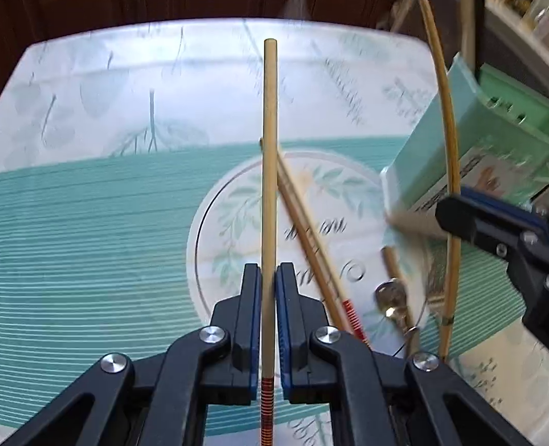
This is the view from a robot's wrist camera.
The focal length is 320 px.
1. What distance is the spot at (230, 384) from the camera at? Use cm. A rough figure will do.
Approximately 7 cm.
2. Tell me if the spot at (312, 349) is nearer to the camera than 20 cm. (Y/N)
Y.
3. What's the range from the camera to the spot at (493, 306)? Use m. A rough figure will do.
0.25 m.
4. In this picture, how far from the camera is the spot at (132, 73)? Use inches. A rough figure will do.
The spot at (132, 73) sits about 12 in away.
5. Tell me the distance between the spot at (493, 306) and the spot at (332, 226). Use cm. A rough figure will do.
Roughly 19 cm.
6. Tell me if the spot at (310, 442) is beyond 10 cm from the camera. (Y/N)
Y.
